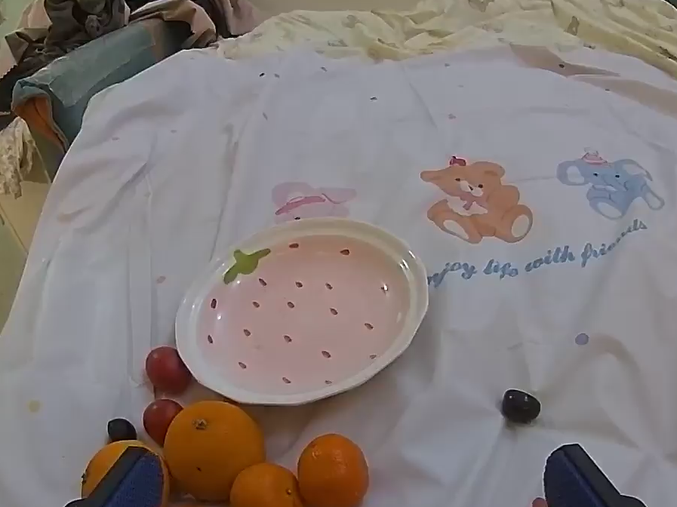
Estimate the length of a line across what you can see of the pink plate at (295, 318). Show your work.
Real size ≈ 19.8 cm
Edges: (177, 346), (426, 276)
Apparent size = √((426 − 177)² + (346 − 276)²) = 259 px
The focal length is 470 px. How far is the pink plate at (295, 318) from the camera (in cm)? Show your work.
Distance = focal length × real size / apparent size = 470 × 19.8 / 259 = 35.9 cm
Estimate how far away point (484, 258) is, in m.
0.391
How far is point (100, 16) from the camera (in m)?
0.698
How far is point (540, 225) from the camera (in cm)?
40.6
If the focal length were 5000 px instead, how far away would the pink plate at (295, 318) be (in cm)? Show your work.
Distance = focal length × real size / apparent size = 5000 × 19.8 / 259 = 382.2 cm
